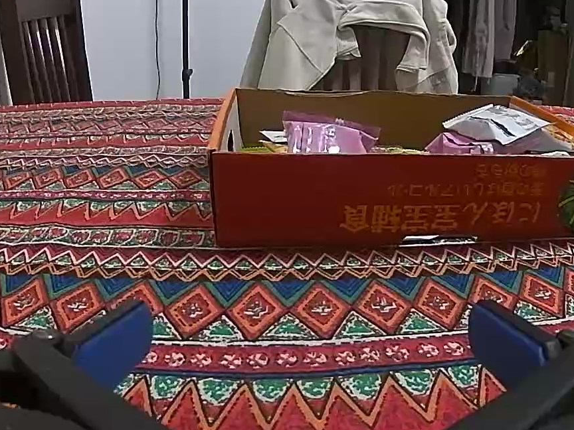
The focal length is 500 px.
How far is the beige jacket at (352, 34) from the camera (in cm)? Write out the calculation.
True size ≈ 55.2 cm
Edge pixels: (256, 30), (455, 39)
Apparent size = √((455 - 256)² + (39 - 30)²) = 199 px
Depth = focal length · true size / apparent size = 500 · 55.2 / 199 = 138.7 cm
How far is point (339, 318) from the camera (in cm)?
27.2
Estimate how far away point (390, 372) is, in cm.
23.1
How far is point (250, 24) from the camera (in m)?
1.929
